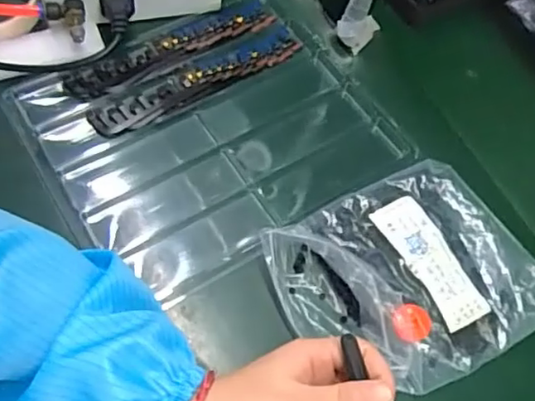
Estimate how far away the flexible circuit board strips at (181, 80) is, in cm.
49.0
